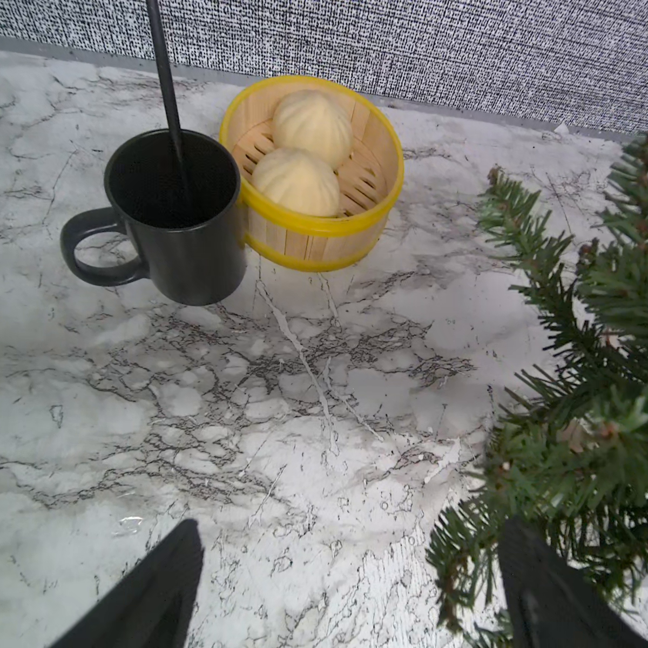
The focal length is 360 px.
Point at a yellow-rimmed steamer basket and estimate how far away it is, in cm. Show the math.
Pixel: (308, 244)
Edges: (292, 75), (343, 266)
Apparent size = √((343 − 292)² + (266 − 75)²) = 198 px
True size ≈ 17.2 cm
Distance from the camera = focal length × true size / apparent size = 360 × 17.2 / 198 = 31.3 cm
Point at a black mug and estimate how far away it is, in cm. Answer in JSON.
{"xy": [186, 233], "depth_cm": 22.1}
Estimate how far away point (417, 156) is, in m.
0.422
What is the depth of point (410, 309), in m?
0.347
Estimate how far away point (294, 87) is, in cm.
33.6
